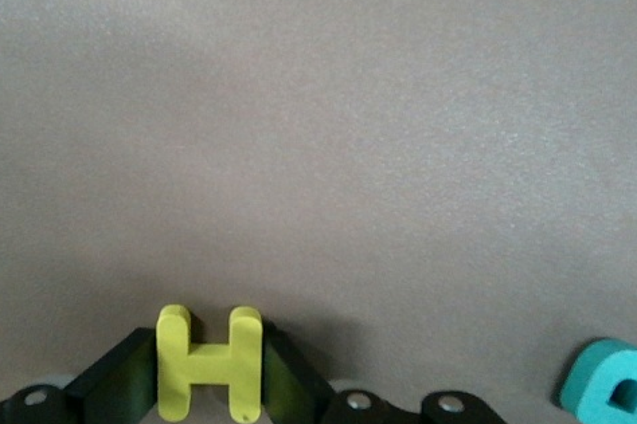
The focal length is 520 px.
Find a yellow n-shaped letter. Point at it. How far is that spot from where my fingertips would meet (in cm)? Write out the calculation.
Where the fingertips would meet: pixel (210, 367), depth ≈ 16.4 cm
Yellow n-shaped letter: pixel (234, 365), depth ≈ 14.0 cm
Forward = object depth - fingertip depth = 14.0 - 16.4 = -2.4 cm
Right of the fingertips ≈ 0.8 cm
Down from the fingertips ≈ -1.0 cm
Distance = √(forward² + right² + down²) = √((-2.4)² + 0.8² + (-1.0)²) = 2.7 cm
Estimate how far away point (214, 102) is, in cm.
14.3
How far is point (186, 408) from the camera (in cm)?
14.2
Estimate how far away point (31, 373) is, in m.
0.152
